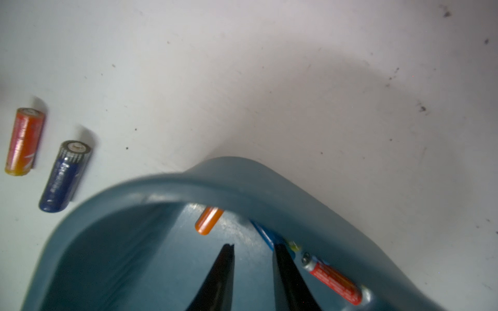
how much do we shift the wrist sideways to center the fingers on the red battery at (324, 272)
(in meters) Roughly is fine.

About 0.04m to the right.

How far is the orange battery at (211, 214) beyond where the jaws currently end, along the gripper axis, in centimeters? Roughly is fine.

2cm.

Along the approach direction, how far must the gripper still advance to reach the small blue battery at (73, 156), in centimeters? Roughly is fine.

The small blue battery at (73, 156): 3cm.

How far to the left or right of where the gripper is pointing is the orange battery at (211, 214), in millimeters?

Should be 23mm to the left.

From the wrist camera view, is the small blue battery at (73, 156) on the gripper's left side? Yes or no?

Yes.

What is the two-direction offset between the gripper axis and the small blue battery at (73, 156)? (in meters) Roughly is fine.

Move 0.11m to the left and 0.04m up.

